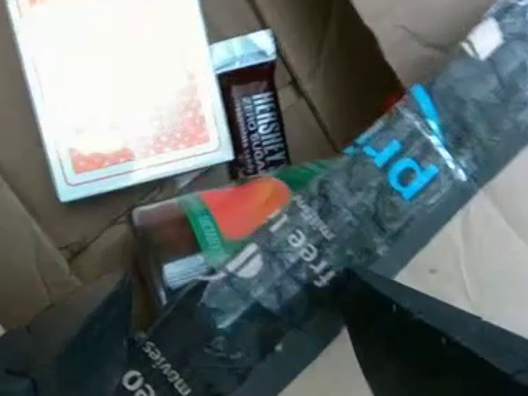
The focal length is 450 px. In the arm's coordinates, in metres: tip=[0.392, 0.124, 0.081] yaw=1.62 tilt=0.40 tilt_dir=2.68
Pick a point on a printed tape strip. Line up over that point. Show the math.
Printed tape strip: at (418, 167)
Going straight down, the gripper lands at: (241, 290)
Gap right in the image ≈ 0.041 m
Gap up in the image ≈ 0.030 m
Image right, in the arm's axes = (cos(yaw), sin(yaw)) = (cos(1.62), sin(1.62)) = (-0.049, 0.999)
Image up, in the arm's axes = (-sin(yaw), cos(yaw)) = (-0.999, -0.049)
Move = gap right * image right + gap up * image up = 0.041 * (-0.049, 0.999) + 0.030 * (-0.999, -0.049) = (-0.032, 0.039) m
Target = tip + move = (0.392, 0.124) + (-0.032, 0.039) = (0.360, 0.163) m
Length of the move = sqrt((-0.032)^2 + 0.039^2) = 0.050 m
Lined up before moving (within 0.02 m)? 0.050 >= 0.02, so no
